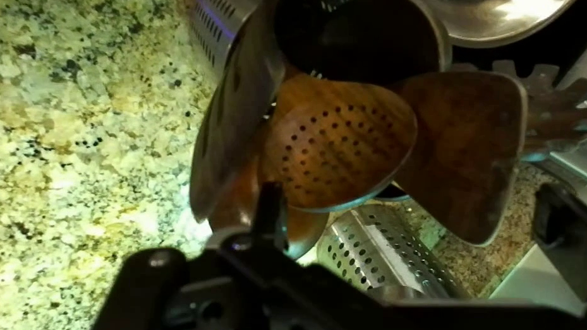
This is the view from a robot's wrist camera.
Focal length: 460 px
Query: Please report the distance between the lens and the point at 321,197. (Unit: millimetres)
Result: 223 mm
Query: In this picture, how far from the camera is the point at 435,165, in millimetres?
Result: 222 mm
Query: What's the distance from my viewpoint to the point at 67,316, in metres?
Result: 0.519 m
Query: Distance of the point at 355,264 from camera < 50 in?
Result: yes
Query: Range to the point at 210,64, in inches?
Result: 11.7 in
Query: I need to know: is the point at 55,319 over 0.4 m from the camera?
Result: yes
